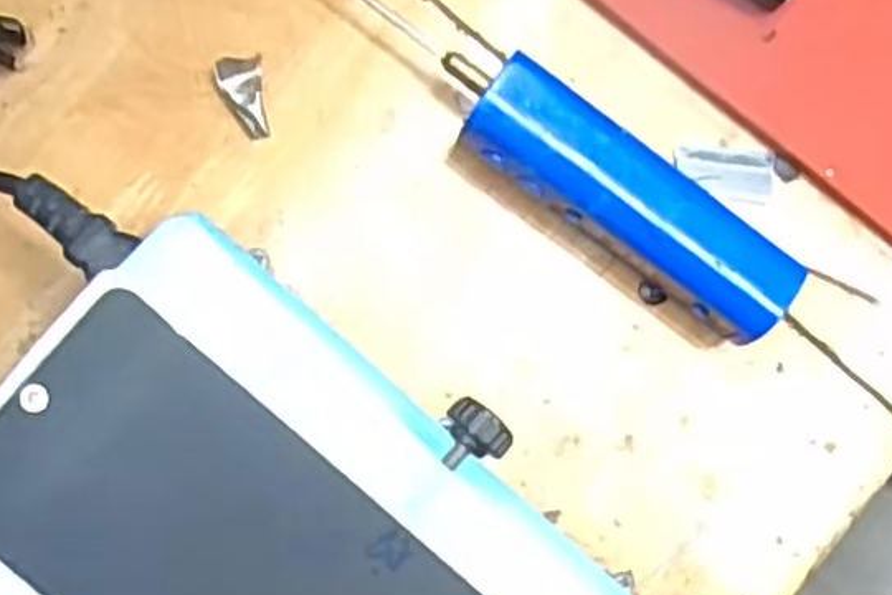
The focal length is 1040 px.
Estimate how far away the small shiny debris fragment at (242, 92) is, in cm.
36.5
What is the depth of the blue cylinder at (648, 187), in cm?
36.9
